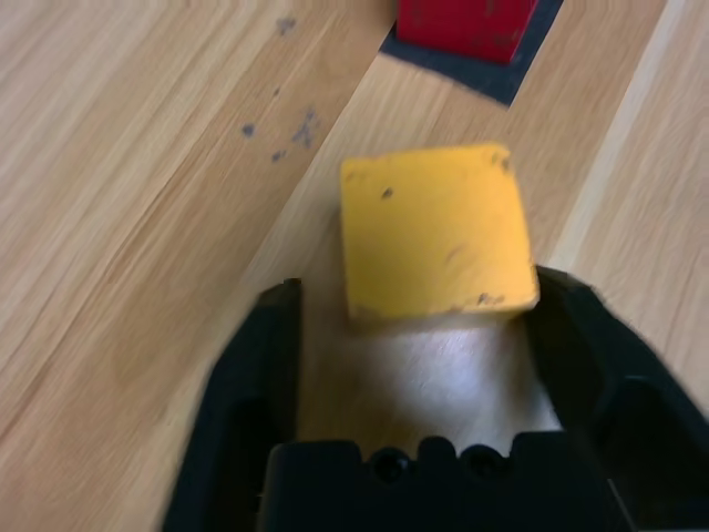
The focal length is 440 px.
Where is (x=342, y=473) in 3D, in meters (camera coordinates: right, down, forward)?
(-0.002, 0.029, 0.061)

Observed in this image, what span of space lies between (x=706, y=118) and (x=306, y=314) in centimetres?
13.9

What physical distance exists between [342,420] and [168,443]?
1.92 inches

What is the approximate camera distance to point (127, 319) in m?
0.13

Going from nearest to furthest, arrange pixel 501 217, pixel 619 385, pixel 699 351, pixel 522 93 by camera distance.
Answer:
1. pixel 619 385
2. pixel 501 217
3. pixel 699 351
4. pixel 522 93

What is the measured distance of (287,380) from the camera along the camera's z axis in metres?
0.10

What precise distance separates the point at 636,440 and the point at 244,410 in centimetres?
7.0

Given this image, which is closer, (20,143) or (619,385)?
(619,385)

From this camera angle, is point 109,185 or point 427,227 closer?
point 427,227

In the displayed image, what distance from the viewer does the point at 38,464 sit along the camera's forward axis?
0.394 feet

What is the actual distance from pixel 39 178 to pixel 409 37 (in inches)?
5.11

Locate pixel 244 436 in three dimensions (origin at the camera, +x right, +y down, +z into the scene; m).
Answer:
(-0.020, 0.030, 0.077)

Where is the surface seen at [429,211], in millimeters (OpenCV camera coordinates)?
(17, -13, 101)

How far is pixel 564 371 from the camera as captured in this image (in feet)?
0.31

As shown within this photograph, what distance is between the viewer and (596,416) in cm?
8.1

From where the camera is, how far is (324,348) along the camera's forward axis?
125mm

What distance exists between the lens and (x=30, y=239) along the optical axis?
135mm

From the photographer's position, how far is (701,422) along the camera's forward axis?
0.07 m

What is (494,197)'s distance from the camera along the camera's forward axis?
0.10 meters

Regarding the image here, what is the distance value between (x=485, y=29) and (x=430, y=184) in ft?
0.22

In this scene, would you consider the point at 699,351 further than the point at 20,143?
No

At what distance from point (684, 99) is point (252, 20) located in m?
0.15

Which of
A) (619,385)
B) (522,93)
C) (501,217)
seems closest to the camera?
(619,385)
